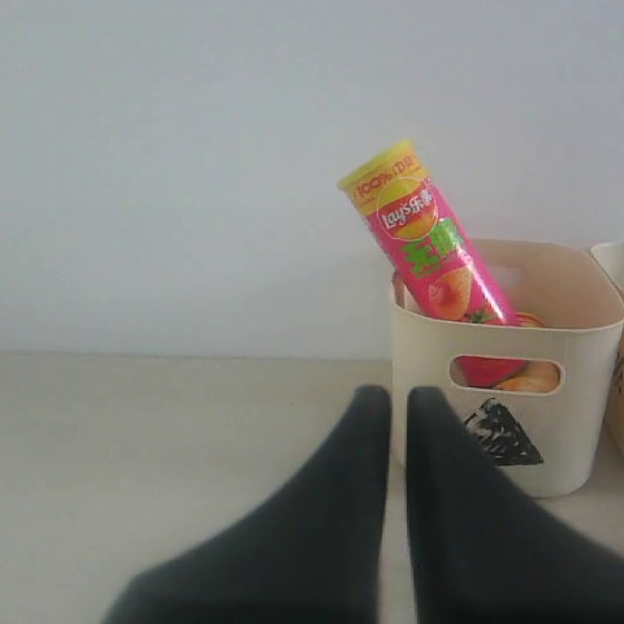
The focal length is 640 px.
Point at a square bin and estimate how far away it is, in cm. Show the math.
Pixel: (538, 436)
Endpoints: (393, 336), (609, 385)
Apparent span = √((609 - 393)² + (385 - 336)²) = 221 px
Actual span ≈ 15.8 cm
Depth = focal length · actual span / apparent span = 640 · 15.8 / 221 = 45.8 cm
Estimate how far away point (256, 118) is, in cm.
62.2
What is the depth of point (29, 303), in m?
0.685
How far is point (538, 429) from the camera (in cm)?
45.6
